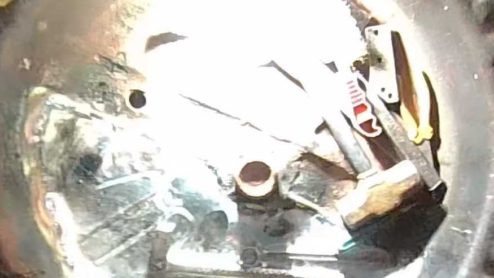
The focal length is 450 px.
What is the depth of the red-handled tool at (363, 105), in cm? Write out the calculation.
Edges: (348, 72), (369, 137)
Real size across the view ≈ 10.2 cm
Apparent size = sqrt((369 - 348)^2 + (137 - 72)^2) = 68 px
Distance = focal length * real size / apparent size = 450 * 10.2 / 68 = 67.5 cm
